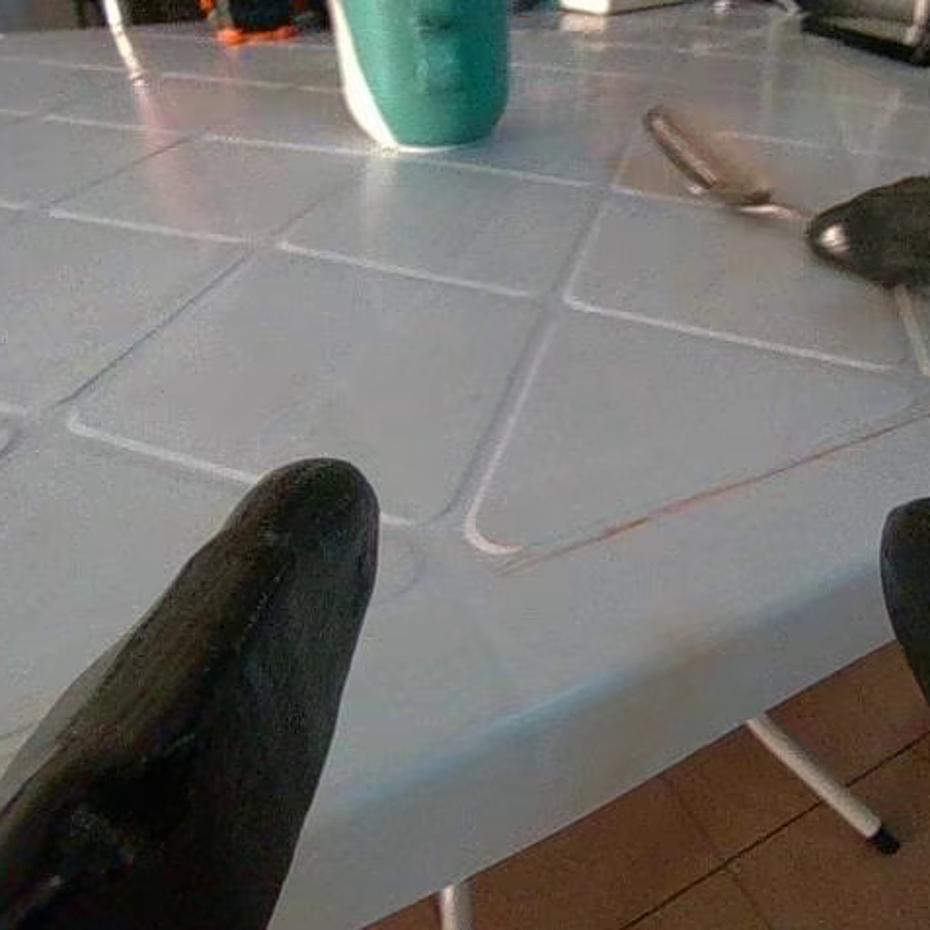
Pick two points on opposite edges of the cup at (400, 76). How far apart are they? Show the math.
Physical span ≈ 7.5 cm
Edge pixels: (340, 76), (507, 76)
Apparent span = 507 - 340 = 167 px
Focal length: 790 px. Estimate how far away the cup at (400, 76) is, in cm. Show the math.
Distance from the camera = focal length * physical span / apparent span = 790 * 7.5 / 167 = 35.5 cm
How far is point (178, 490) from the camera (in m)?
0.169
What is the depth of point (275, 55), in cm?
54.6
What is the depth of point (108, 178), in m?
0.335
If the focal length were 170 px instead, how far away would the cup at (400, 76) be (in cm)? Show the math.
Distance from the camera = focal length * physical span / apparent span = 170 * 7.5 / 167 = 7.6 cm
